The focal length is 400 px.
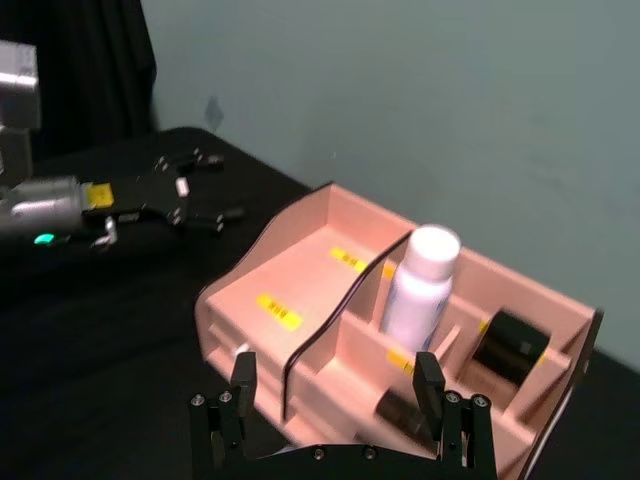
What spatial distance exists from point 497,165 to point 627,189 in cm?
12.8

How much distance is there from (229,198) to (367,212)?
1.024ft

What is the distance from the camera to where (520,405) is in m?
0.31

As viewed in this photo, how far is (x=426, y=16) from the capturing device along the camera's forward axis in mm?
451

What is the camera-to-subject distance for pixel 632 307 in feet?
1.40

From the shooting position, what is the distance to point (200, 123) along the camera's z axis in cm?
87.8

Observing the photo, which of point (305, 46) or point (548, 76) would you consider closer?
point (548, 76)

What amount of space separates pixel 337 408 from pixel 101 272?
0.36 meters

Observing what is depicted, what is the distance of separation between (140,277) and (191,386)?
0.18 metres

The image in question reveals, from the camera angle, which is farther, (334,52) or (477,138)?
(334,52)

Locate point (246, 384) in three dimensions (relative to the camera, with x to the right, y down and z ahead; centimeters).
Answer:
(-2.6, 5.3, 14.5)

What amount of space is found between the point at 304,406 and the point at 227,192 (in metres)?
0.43

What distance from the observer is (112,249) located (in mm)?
523

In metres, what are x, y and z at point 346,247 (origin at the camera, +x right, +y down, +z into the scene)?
(0.031, 0.008, 0.434)

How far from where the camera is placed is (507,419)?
263 millimetres

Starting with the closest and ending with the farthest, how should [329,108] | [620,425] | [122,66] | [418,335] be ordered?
[418,335] < [620,425] < [329,108] < [122,66]

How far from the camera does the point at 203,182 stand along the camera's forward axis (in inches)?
26.95

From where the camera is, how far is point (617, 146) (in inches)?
14.89

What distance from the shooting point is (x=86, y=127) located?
3.099 feet

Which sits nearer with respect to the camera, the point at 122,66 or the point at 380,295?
the point at 380,295

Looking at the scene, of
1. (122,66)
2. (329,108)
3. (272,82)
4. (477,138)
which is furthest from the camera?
(122,66)

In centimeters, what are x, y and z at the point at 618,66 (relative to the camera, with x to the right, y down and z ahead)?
(27.3, -15.8, 35.4)

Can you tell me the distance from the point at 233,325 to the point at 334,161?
379 mm
